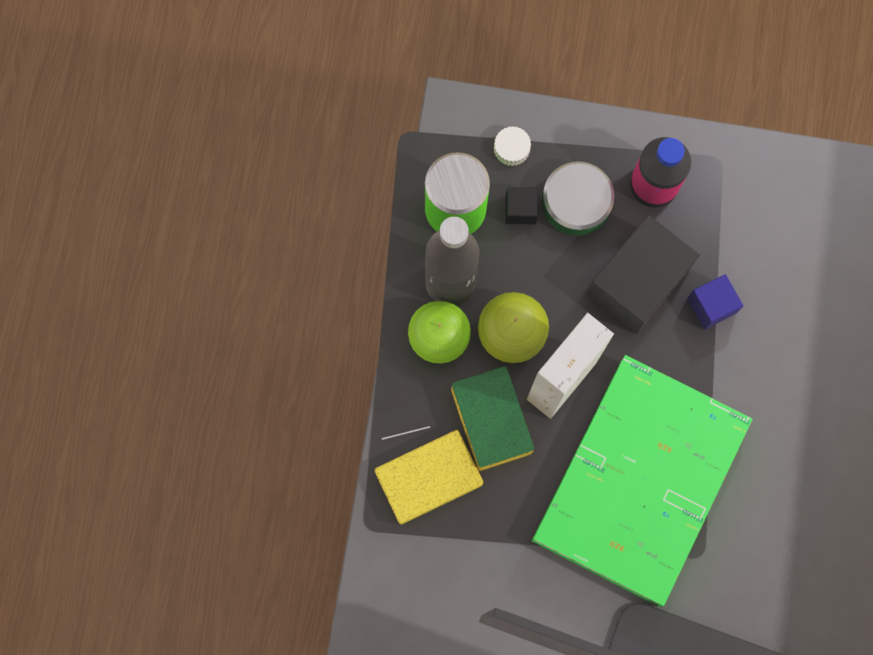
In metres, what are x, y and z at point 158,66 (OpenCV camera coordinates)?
(-0.517, -0.485, 2.792)

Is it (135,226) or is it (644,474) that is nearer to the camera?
(644,474)

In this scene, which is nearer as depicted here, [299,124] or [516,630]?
[516,630]

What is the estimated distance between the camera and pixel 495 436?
5.688 feet

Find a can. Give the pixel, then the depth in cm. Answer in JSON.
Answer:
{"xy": [577, 198], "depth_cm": 179.7}

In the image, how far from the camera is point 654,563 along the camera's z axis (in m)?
1.709

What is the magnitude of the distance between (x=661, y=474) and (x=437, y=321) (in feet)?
1.026

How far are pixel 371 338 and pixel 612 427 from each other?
1005 mm

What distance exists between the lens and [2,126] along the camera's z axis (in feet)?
9.073

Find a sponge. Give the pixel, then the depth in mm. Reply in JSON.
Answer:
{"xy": [492, 418], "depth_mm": 1738}

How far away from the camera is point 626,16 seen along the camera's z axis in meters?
2.821

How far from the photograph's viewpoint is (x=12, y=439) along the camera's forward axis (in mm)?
2646

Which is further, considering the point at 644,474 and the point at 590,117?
the point at 590,117

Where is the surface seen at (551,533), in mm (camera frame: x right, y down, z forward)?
(131, 235, 1715)

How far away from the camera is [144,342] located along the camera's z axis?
8.805 feet

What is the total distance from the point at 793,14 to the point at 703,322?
123.8cm

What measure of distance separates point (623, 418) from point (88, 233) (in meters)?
1.326

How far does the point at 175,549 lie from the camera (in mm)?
2608

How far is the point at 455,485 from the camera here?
173.2 centimetres
